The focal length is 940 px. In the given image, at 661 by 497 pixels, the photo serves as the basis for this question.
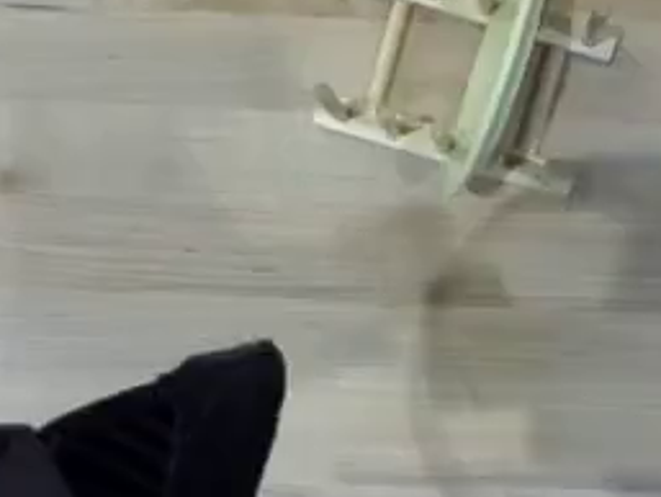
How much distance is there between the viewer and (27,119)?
0.491 meters

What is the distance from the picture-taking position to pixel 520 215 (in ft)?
1.477

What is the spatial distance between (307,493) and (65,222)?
0.177 meters

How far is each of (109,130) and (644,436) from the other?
301 mm

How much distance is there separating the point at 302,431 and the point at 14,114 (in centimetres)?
20.8

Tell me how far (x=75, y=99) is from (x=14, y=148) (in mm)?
39

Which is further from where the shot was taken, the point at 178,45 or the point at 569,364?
the point at 178,45

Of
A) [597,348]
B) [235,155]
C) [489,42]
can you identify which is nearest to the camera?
[489,42]

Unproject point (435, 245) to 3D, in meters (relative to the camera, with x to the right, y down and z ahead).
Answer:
(0.052, -0.001, 0.457)

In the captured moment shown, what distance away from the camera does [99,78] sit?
1.590ft

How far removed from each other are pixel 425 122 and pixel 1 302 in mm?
226

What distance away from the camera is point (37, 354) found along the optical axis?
19.31 inches

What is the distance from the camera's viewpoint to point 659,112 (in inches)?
17.26

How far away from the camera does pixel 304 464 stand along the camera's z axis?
0.468m

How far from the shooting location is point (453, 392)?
0.456 metres

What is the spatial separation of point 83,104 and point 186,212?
7.2 cm

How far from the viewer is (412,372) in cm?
45.9

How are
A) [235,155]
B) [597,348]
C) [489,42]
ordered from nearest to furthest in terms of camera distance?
[489,42] → [597,348] → [235,155]

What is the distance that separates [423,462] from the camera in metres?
0.458

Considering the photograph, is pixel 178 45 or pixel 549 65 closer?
pixel 549 65

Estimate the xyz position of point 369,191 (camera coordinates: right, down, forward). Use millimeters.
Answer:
(20, -27, 463)

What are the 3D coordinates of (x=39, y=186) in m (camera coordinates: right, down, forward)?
(-0.138, -0.029, 0.490)
